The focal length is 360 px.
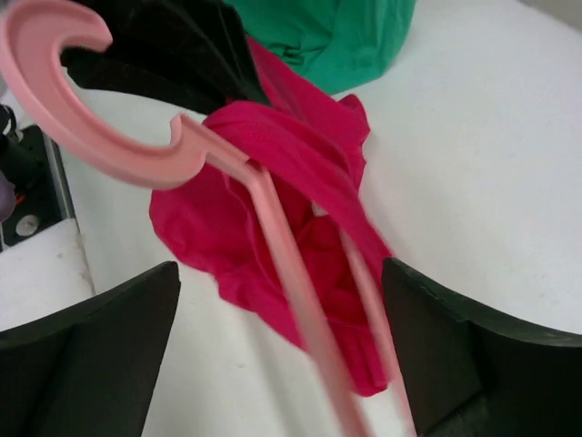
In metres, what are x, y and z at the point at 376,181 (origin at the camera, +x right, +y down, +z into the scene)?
(0.096, -0.045, 0.412)

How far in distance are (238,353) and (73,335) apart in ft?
0.929

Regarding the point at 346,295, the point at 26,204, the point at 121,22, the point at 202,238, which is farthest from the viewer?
the point at 26,204

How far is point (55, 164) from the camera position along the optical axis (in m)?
0.489

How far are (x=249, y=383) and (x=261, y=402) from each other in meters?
0.020

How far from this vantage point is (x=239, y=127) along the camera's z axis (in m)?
0.193

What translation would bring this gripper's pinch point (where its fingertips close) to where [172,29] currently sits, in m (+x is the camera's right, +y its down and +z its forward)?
(-0.053, -0.112, 0.023)

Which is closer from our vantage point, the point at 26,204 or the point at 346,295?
the point at 346,295

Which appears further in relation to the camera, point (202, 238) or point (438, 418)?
point (202, 238)

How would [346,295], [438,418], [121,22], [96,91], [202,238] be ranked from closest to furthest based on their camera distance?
[438,418]
[121,22]
[346,295]
[202,238]
[96,91]

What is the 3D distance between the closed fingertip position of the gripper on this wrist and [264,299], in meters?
0.197

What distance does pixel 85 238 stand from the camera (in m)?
0.430

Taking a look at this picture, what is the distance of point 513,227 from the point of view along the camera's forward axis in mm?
364

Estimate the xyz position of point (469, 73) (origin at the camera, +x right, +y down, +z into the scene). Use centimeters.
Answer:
(23.4, -19.5, 47.0)

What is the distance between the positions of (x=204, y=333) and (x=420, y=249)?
0.234m

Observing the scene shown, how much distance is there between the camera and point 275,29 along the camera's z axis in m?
0.499

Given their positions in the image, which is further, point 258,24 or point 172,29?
point 258,24

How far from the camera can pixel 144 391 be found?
0.114m

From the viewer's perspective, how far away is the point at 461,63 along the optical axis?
0.480 meters

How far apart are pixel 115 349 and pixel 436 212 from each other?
35.4 centimetres

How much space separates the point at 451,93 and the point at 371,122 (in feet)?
0.366

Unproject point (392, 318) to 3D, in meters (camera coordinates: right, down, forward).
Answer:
(0.037, 0.036, 0.135)

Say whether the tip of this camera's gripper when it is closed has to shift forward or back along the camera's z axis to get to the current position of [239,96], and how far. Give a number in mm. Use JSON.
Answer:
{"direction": "forward", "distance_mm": 67}

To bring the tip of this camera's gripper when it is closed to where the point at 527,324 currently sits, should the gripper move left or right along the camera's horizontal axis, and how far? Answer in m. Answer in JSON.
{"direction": "right", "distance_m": 0.057}

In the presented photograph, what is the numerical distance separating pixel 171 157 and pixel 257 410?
0.263 meters

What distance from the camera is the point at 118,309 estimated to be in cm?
9.9

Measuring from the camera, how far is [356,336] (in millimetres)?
323
